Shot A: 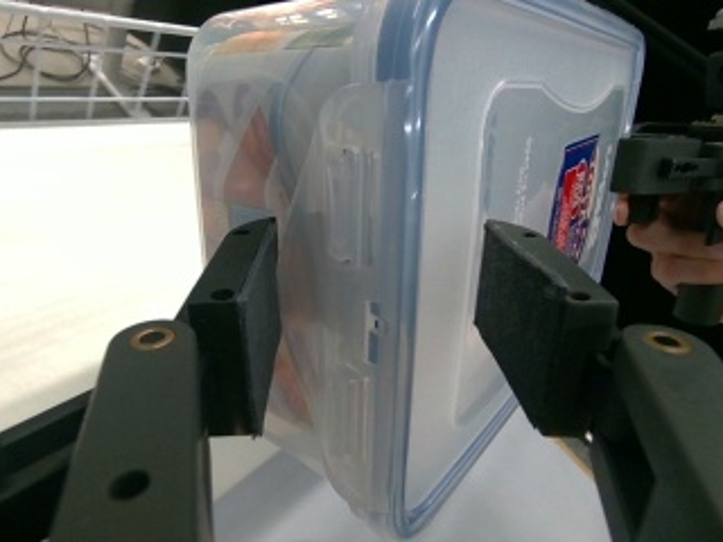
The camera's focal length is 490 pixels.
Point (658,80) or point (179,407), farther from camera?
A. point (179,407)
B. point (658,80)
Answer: B
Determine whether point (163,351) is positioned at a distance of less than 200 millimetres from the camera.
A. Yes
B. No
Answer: A
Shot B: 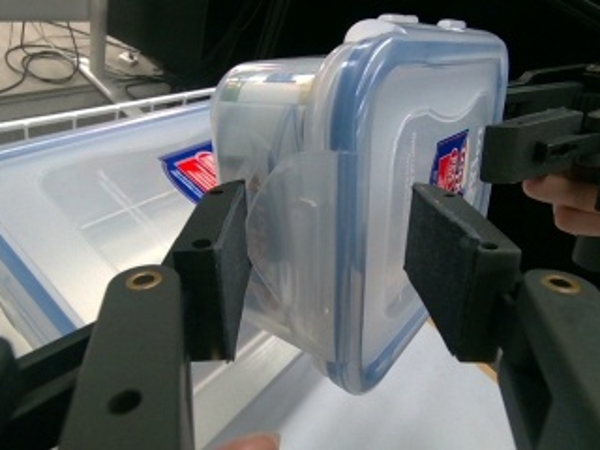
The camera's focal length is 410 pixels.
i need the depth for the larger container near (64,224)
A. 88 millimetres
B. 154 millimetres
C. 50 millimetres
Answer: B
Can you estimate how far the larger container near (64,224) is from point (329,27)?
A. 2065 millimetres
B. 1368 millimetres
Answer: B
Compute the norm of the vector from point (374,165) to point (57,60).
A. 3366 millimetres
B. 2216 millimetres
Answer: B
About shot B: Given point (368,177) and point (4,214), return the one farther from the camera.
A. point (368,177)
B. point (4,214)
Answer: B
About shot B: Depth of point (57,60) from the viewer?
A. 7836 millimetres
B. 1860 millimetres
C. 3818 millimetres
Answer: B
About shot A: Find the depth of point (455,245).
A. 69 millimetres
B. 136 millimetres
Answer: B
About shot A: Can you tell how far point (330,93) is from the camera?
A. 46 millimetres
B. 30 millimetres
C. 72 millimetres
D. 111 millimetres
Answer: D
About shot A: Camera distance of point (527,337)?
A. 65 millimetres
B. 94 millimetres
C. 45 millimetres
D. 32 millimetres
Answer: B
